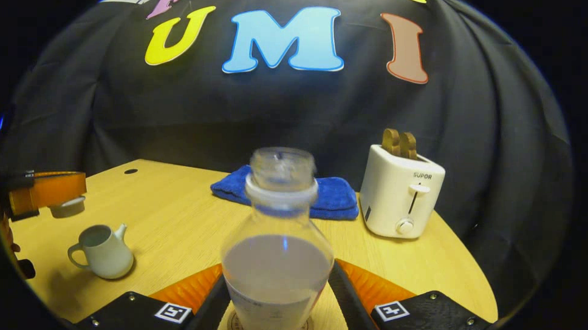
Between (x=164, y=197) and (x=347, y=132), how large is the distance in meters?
0.478

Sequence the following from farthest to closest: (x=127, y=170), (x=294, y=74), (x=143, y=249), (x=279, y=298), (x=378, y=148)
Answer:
(x=127, y=170), (x=294, y=74), (x=378, y=148), (x=143, y=249), (x=279, y=298)

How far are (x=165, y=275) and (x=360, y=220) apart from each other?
0.359 metres

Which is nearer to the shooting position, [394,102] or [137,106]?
[394,102]

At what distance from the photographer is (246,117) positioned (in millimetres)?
495

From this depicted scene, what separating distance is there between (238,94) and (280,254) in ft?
1.641

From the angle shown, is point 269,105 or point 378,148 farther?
point 269,105

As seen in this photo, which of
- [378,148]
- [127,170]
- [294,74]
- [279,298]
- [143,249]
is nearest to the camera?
[279,298]

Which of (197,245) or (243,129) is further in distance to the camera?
(243,129)

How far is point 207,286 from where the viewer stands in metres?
0.087

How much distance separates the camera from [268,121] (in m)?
0.487

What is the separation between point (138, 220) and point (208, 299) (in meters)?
0.332

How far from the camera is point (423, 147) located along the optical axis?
0.439 meters

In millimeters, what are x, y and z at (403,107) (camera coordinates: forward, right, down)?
(428, 287, -176)

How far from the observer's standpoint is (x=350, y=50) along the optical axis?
40.8 centimetres

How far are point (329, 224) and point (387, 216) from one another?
110mm

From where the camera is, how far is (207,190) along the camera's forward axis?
1.431ft

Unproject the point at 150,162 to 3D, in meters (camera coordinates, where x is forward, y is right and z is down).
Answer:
(0.607, -0.555, -0.024)

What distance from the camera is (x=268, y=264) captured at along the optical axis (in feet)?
0.263

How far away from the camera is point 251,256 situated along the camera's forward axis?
0.082 m

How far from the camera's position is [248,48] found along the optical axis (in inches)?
17.41

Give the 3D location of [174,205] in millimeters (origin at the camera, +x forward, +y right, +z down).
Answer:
(350, -256, 95)

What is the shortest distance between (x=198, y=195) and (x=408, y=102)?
1.943ft
